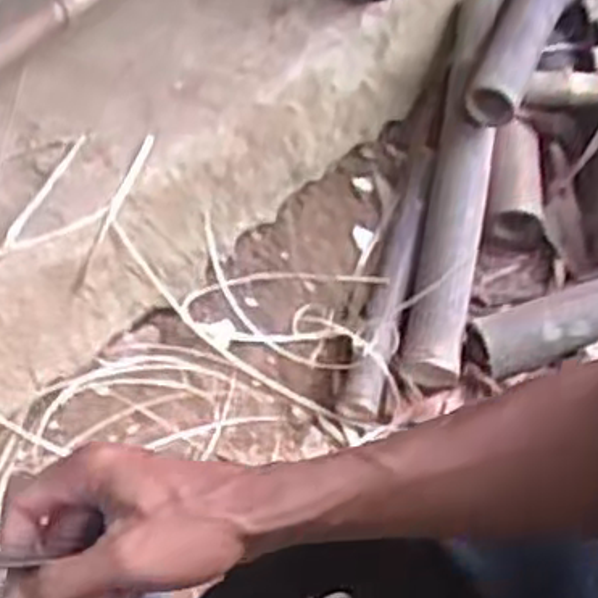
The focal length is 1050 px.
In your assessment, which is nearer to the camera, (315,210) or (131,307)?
(131,307)

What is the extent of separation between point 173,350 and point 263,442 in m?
0.17

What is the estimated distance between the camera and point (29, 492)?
51.3 cm

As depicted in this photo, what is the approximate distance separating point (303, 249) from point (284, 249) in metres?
0.04

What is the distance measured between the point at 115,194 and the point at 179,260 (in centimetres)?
13.0

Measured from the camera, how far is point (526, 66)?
151.7cm

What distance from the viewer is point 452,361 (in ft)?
4.36

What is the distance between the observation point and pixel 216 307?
138.4 cm

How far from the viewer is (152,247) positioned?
52.40 inches

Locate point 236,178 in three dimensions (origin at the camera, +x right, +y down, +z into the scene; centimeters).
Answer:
(-8.2, -15.8, 138.5)

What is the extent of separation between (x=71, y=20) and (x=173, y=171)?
261mm

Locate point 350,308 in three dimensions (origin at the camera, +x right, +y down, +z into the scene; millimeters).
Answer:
(68, 13, 1384)

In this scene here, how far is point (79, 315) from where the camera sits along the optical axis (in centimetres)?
128.4

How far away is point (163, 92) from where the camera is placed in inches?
54.08

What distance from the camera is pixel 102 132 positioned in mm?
1349

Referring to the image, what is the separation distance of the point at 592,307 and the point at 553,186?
0.728ft

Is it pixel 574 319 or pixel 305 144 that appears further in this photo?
pixel 305 144

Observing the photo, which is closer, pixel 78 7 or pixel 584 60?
pixel 78 7

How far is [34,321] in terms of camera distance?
1.24 metres

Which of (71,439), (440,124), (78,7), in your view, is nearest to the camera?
(71,439)

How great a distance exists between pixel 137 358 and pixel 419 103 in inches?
22.60

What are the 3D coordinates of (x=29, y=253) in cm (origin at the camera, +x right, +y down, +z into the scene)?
(-30.8, -5.2, 121.0)

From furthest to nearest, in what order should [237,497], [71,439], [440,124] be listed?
[440,124] > [71,439] > [237,497]
